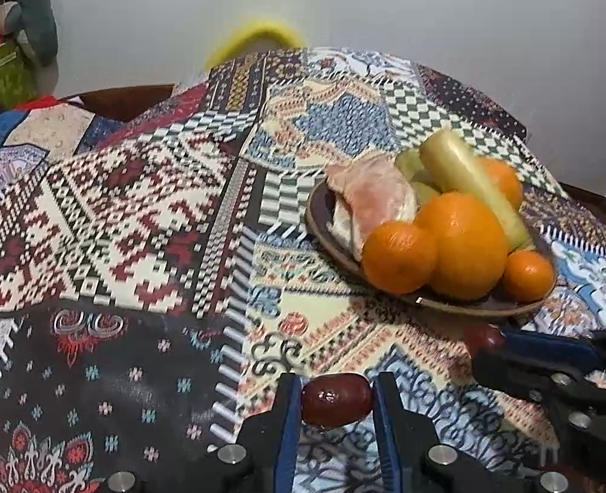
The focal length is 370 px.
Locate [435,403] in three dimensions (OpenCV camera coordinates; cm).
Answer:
(6.5, 7.7, 16.2)

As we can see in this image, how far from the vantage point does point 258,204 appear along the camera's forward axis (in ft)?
0.885

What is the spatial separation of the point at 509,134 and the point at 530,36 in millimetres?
1113

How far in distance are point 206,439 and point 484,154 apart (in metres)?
0.451

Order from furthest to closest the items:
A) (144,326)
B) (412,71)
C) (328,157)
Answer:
(412,71) → (328,157) → (144,326)

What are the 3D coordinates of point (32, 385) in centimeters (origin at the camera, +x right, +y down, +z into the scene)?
(-13.4, 6.1, 13.4)

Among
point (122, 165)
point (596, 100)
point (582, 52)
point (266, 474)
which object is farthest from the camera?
point (596, 100)

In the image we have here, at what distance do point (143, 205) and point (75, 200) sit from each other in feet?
0.229

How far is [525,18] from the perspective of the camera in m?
1.129

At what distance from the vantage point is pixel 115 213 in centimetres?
22.6

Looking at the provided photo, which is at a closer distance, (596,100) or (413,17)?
(413,17)

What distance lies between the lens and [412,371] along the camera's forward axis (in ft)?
0.571

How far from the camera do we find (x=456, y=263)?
18.3 cm

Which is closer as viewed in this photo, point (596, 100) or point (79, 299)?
point (79, 299)

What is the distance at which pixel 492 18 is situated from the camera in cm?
115.7

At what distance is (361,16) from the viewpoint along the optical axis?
1.198 meters

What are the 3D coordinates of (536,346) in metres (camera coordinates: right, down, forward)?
(0.113, 0.046, 0.149)

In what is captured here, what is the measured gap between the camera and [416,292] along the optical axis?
0.632 ft

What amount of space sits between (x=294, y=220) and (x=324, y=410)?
0.525ft

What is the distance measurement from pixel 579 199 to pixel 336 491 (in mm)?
2392

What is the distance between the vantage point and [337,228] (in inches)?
9.24

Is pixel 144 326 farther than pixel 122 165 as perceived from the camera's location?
No

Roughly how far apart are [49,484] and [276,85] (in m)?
0.525
